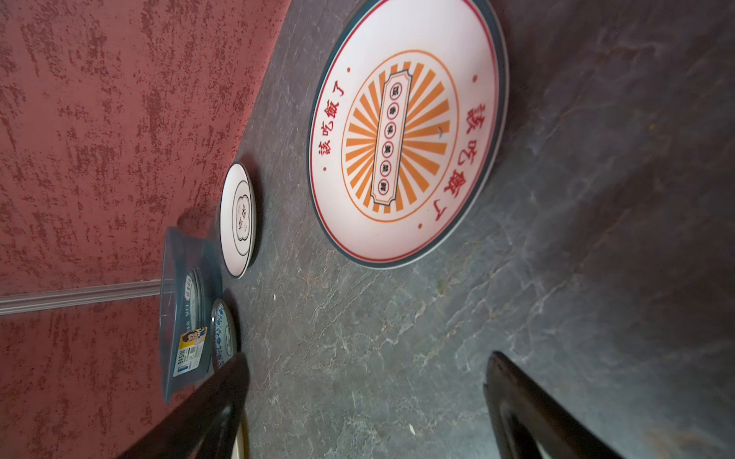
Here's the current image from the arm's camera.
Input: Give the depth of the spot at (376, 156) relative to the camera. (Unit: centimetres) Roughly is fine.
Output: Maybe 20 cm.
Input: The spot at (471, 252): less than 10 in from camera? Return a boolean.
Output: true
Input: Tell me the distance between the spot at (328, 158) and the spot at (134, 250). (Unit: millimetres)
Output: They're about 731 mm apart.
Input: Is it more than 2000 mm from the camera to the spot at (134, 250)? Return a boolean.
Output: false
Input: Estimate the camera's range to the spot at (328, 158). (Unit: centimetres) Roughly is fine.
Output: 24 cm from the camera.
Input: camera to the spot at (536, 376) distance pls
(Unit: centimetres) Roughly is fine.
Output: It's 12 cm away.
